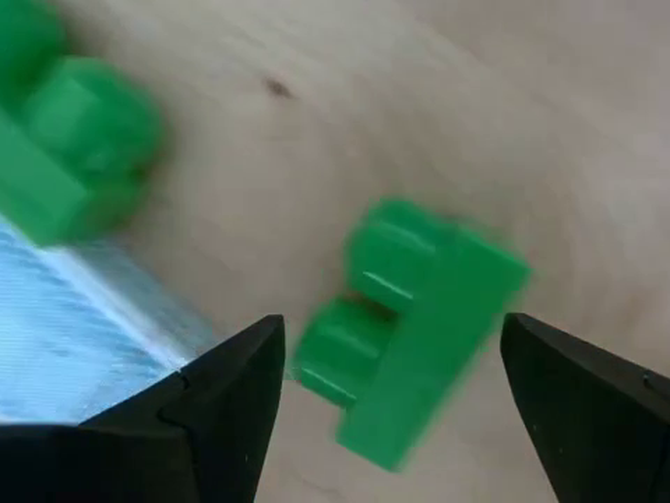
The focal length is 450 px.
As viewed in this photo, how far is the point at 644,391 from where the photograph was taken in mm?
64

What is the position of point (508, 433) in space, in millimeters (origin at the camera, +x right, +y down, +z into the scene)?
(59, 61, 149)

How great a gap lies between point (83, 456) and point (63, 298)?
4.29 inches

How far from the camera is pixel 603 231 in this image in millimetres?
127

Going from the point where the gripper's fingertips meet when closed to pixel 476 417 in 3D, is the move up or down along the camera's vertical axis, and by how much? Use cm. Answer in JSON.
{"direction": "down", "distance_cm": 3.6}

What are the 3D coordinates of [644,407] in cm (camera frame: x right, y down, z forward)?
(4.2, 2.1, 6.0)

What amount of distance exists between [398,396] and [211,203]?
0.256 feet

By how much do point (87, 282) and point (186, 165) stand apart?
0.044 metres

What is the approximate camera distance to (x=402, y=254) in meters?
0.111

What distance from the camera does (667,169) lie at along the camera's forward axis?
0.121 m

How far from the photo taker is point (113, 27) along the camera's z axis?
12.8 centimetres

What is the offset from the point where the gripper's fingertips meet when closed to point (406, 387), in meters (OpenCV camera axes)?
(0.004, 0.015, 0.004)

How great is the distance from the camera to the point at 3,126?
104mm

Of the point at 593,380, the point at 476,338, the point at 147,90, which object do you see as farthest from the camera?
the point at 147,90

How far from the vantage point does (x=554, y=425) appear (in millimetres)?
81

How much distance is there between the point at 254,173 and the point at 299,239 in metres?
0.024

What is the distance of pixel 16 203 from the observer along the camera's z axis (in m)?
0.107

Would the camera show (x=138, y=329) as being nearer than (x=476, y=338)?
No

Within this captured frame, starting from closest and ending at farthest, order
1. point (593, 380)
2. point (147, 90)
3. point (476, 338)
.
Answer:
point (593, 380) → point (476, 338) → point (147, 90)

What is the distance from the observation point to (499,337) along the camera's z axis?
0.140m

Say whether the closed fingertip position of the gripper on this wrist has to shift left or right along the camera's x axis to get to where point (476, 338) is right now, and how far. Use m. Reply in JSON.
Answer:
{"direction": "right", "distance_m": 0.020}

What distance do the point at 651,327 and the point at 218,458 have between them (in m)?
0.132

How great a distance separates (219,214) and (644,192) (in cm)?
12.3

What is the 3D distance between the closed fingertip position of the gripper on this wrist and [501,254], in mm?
31

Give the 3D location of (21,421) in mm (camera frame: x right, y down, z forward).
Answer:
(-97, 53, 142)
